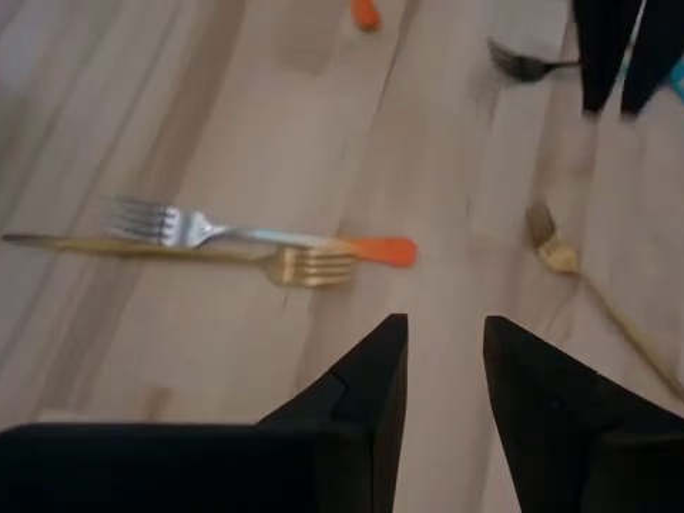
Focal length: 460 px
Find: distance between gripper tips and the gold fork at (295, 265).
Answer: ~8.6 in
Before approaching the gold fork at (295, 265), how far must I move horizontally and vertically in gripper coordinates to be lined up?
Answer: left: 3.4 in and down: 2.1 in
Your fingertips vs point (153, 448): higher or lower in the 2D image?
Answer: higher
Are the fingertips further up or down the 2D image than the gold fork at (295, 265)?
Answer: down
